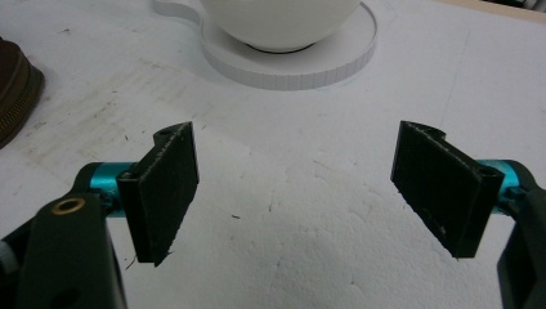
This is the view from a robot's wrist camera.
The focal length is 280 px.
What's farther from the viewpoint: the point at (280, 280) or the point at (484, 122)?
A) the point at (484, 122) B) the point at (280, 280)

A

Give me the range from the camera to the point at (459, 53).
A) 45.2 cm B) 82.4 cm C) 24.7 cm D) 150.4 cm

C

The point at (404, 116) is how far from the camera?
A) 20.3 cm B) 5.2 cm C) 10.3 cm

A

